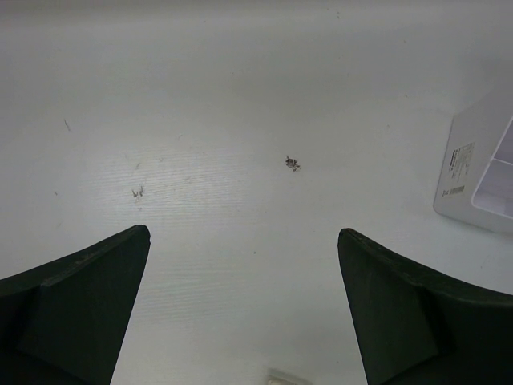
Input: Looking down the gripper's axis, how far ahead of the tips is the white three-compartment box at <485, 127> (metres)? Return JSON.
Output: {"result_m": 0.196}
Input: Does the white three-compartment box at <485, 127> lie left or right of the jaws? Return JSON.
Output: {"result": "right"}
